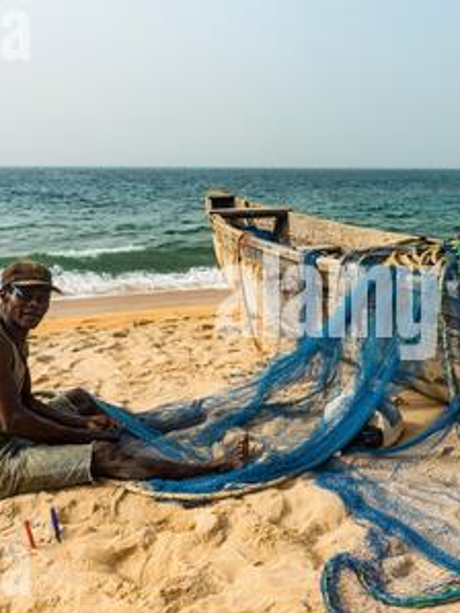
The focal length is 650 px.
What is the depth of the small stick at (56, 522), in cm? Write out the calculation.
Opposite edges: (51, 506), (59, 542)
Real size ≈ 17.1 cm
Apparent size = sqrt((59 - 51)^2 + (542 - 506)^2) = 37 px
Depth = focal length * real size / apparent size = 650 * 17.1 / 37 = 300.4 cm
